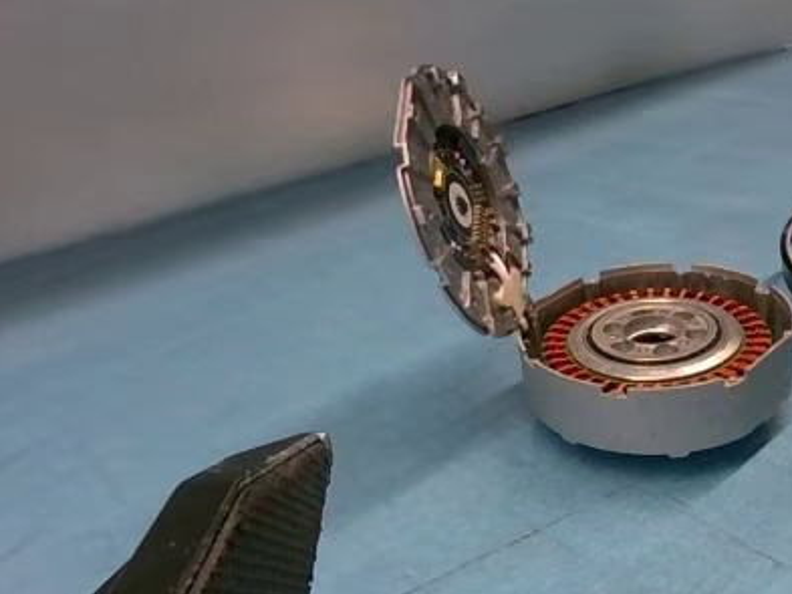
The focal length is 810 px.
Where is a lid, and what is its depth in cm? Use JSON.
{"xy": [458, 186], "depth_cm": 27.1}
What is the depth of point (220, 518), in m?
0.078
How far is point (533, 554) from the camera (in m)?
0.229
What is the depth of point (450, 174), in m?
0.265
